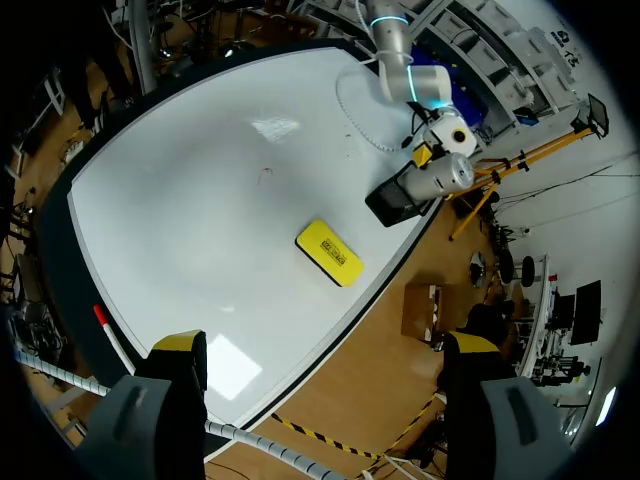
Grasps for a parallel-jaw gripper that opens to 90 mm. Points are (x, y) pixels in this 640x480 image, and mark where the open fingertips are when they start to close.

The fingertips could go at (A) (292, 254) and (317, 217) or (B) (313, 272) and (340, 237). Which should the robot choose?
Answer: B

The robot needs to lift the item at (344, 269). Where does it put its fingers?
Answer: [[303, 266], [351, 247]]

